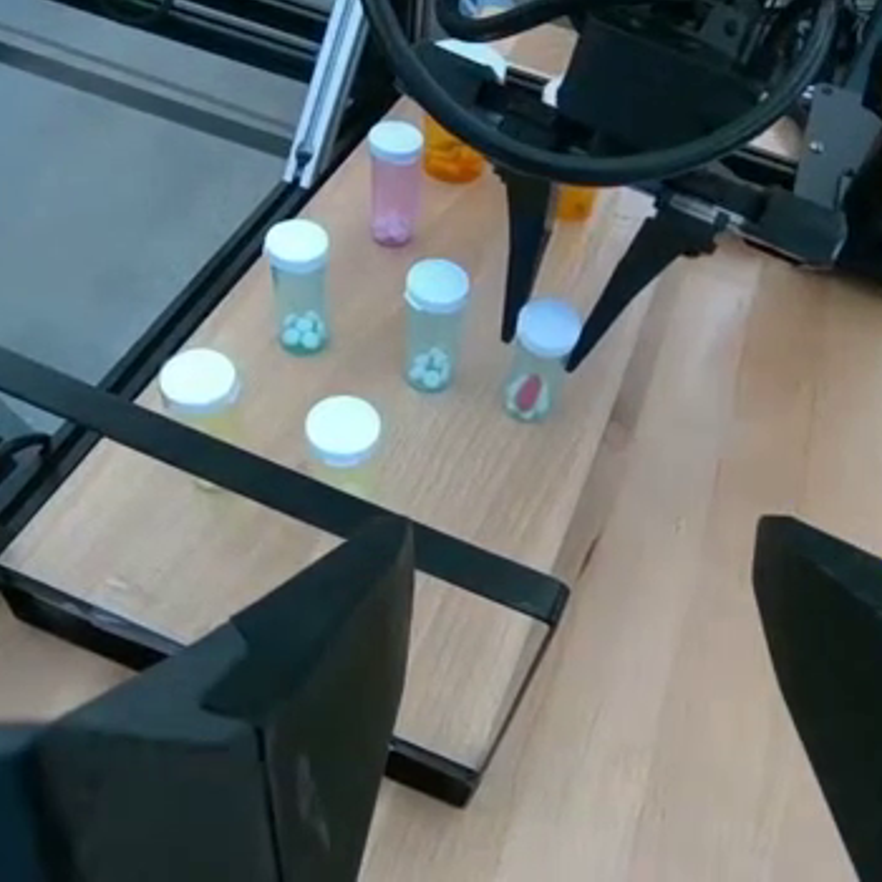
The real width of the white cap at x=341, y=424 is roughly 2.5 cm.
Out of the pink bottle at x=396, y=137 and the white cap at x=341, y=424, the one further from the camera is the pink bottle.
